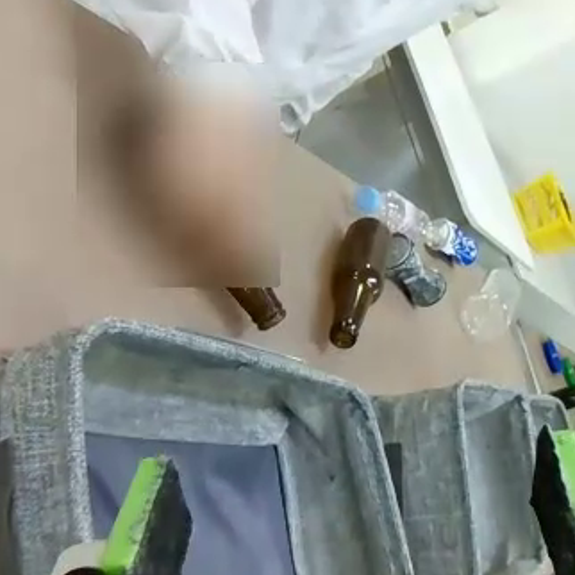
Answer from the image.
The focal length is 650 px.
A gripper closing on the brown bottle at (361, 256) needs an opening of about 5.1 centimetres.
